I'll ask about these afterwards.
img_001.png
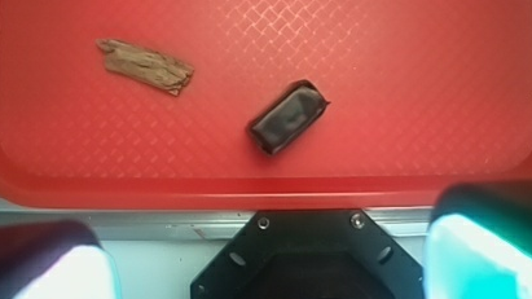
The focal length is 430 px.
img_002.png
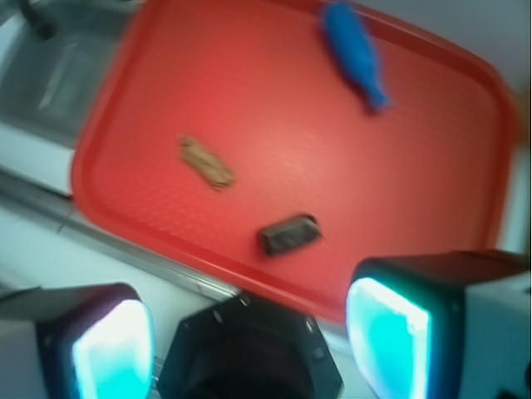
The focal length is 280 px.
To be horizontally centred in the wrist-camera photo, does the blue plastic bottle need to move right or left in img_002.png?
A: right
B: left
B
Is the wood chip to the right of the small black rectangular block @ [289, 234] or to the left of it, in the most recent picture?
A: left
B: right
A
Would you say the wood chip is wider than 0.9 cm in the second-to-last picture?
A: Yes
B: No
A
